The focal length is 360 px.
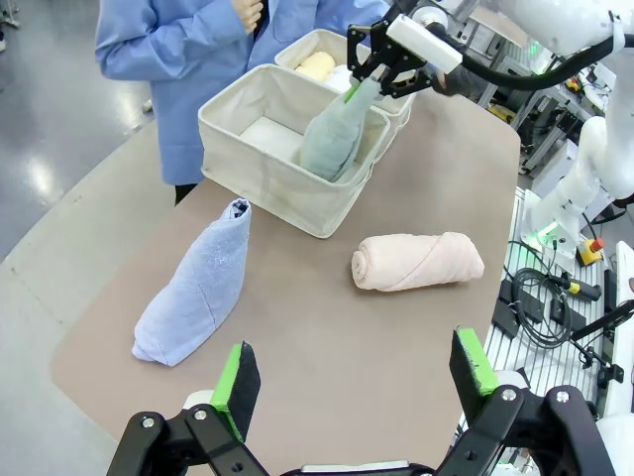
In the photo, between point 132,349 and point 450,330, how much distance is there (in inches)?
20.17

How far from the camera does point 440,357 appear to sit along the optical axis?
1.813 ft

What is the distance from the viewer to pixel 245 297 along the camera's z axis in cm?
54.2

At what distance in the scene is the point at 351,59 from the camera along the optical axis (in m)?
0.406

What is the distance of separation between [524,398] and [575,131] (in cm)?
280.9

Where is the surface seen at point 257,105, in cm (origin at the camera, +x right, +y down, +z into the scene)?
(-12.3, -28.5, 70.3)

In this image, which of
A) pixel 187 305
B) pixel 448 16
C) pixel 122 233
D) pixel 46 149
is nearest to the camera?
pixel 448 16

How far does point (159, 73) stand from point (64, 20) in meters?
3.334

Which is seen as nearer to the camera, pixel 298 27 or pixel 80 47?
pixel 298 27

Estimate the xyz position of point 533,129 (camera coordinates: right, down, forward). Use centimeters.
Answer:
(168.1, -87.5, 233.0)

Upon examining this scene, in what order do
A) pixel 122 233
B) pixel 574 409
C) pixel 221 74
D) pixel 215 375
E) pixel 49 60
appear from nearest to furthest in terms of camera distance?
pixel 574 409 → pixel 215 375 → pixel 221 74 → pixel 122 233 → pixel 49 60

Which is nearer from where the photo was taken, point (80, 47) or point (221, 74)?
point (221, 74)

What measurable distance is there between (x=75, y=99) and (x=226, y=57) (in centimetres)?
194.6

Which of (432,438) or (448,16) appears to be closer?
(448,16)

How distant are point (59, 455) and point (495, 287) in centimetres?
154.6

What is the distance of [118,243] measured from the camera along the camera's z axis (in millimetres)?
1438

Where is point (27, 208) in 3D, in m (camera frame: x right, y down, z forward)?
(-1.489, -0.175, 1.418)

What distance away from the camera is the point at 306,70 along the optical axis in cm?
74.8

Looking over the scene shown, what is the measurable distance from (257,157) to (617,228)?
320.4 centimetres

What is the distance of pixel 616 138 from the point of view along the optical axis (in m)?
0.609

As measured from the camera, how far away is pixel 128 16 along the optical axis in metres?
0.476

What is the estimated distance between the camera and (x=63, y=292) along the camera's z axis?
1262 millimetres

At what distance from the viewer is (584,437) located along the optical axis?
0.061 meters
